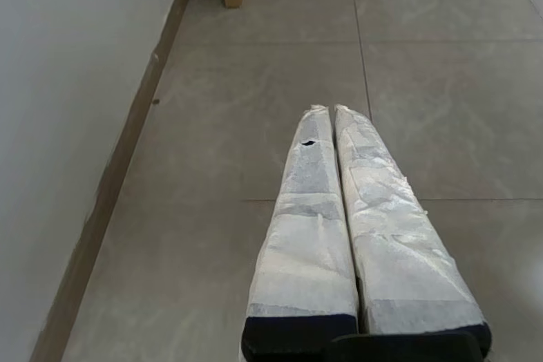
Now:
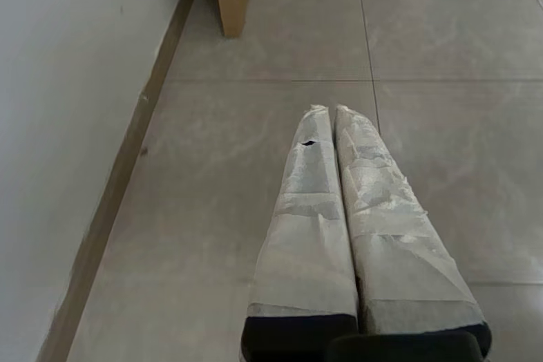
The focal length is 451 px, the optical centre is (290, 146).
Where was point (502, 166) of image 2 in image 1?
[474, 109]
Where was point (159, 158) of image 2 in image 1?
[170, 107]
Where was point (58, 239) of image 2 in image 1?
[88, 158]
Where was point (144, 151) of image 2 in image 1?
[155, 101]
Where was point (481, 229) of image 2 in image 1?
[453, 158]
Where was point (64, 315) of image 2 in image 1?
[93, 224]
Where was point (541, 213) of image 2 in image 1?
[506, 145]
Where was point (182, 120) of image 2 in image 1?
[189, 76]
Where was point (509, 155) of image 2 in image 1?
[480, 100]
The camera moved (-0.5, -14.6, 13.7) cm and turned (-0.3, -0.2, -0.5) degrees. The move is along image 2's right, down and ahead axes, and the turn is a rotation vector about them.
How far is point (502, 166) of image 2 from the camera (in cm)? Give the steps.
In image 1: (474, 109)
Lens distortion: small
With the camera's turn undone = (474, 109) rotated by (0.3, 0.2, 0.5) degrees = (476, 108)
Shift in y = 108 - 166 = -58 px
Pixels from centre = 108 - 146 = -38 px
Depth = (focal length * move down - pixels from centre * move ahead) / shift = (451 * (-14.6) - (-38) * 13.7) / (-58) = (-6584.6 - (-520.6)) / (-58) = -6064 / (-58) = 104.6 cm
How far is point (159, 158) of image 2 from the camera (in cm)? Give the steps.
In image 1: (170, 107)
Lens distortion: small
With the camera's turn undone = (170, 107) rotated by (0.3, 0.2, 0.5) degrees = (172, 104)
Shift in y = 104 - 158 = -54 px
Pixels from centre = 104 - 146 = -42 px
Depth = (focal length * move down - pixels from centre * move ahead) / shift = (451 * (-14.6) - (-42) * 13.7) / (-54) = (-6584.6 - (-575.4)) / (-54) = -6009.2 / (-54) = 111.3 cm
